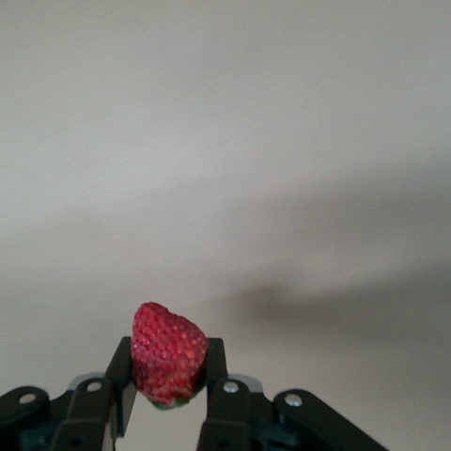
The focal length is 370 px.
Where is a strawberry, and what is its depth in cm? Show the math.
Pixel: (169, 347)
Opposite edges: (157, 407), (174, 314)
Size in the image = √((174 - 157)² + (407 - 314)²) = 95 px
True size ≈ 3.3 cm
Depth = focal length · true size / size in the image = 370 · 3.3 / 95 = 12.9 cm
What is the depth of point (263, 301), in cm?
22.4
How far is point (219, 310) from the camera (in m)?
0.23
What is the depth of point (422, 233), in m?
0.20
